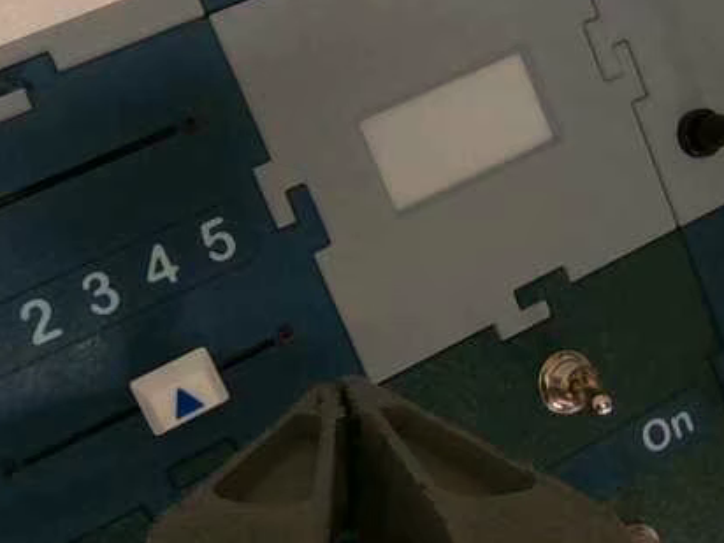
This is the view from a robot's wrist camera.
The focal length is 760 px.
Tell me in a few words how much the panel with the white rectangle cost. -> Can't tell from the photo.
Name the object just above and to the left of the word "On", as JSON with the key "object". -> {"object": "metal toggle switch"}
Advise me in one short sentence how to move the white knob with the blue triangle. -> Grip it lightly by its sides and slide it along the dark slot without pulling it upward.
Let me know the depth of the bottom slider at (176, 394). Tell me briefly. -> Depth: 17.1 centimetres.
